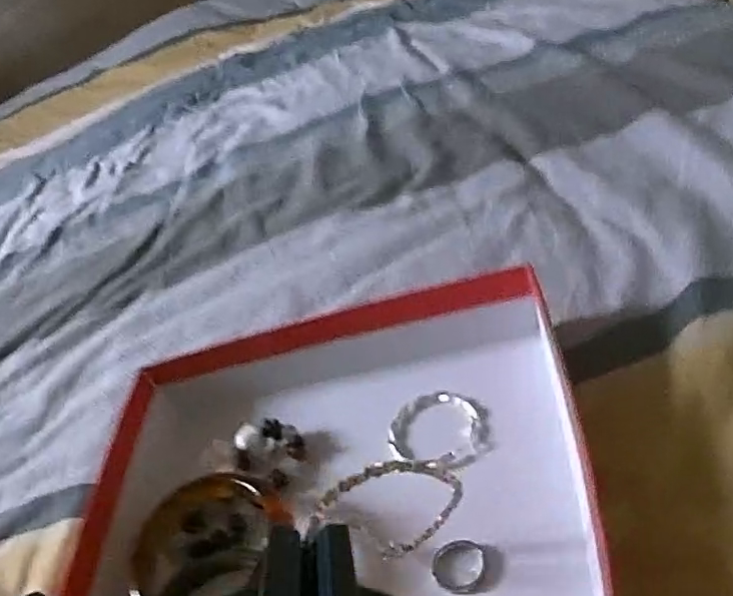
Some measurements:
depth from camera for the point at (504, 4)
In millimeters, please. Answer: Approximately 829 mm.
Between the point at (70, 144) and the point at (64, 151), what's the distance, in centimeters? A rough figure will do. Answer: 4 cm or so.
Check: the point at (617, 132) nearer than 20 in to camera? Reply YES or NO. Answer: YES
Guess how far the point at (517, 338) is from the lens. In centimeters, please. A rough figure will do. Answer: It's roughly 28 cm from the lens.
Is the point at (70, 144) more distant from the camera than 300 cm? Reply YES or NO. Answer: NO
